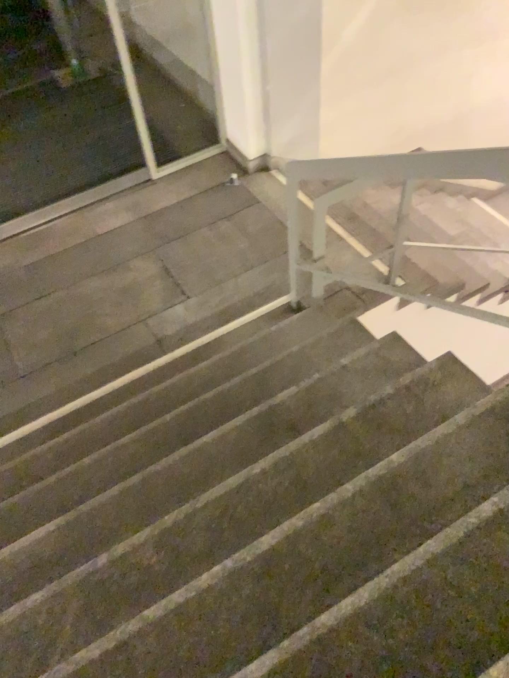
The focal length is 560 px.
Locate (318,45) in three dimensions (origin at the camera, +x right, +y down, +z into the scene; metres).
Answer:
(0.44, -1.95, 3.83)

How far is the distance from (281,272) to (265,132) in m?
1.18

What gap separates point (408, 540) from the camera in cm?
157

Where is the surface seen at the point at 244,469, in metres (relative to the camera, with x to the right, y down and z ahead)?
(-0.03, 0.50, 2.07)

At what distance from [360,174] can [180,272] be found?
1939 mm

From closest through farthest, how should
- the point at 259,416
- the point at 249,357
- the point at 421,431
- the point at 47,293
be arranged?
the point at 421,431 < the point at 259,416 < the point at 249,357 < the point at 47,293

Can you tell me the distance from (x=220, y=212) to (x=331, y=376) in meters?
2.09

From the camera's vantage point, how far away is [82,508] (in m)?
2.14

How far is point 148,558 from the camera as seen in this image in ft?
5.87

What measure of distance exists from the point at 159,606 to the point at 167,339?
6.39 ft

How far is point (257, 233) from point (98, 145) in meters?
1.93

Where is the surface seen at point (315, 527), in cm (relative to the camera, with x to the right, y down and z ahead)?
(18, 56, 162)

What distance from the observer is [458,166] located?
1.56 meters

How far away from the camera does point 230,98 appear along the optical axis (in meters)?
4.08

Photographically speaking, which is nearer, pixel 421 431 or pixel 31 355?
pixel 421 431

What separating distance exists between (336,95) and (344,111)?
171mm

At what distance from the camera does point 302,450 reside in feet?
6.39

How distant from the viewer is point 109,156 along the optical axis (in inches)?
188

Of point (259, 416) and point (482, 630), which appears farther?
point (259, 416)

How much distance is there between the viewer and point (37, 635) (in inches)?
65.7

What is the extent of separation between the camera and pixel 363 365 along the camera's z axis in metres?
2.44

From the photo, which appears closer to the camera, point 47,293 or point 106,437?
point 106,437

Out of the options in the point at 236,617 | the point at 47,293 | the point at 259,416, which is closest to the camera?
the point at 236,617
